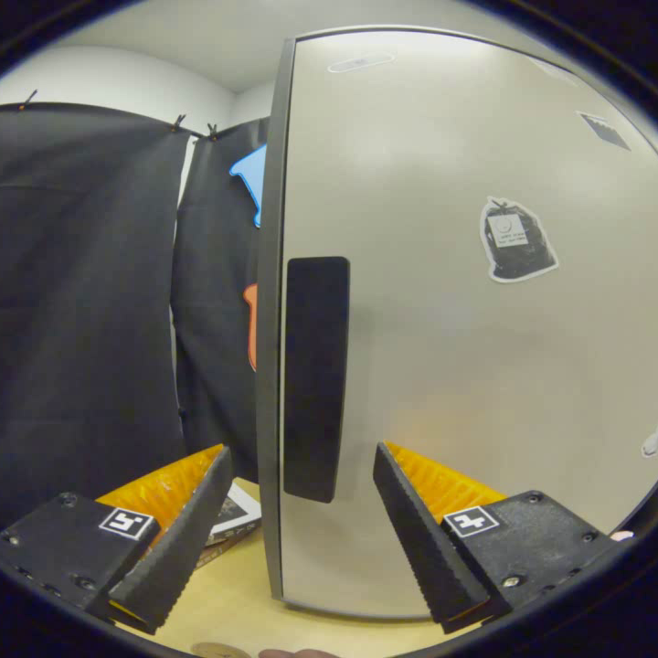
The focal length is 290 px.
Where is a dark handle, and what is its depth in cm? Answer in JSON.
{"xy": [317, 275], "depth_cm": 12.4}
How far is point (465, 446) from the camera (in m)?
0.130
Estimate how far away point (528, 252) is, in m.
0.110
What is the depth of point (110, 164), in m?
0.668
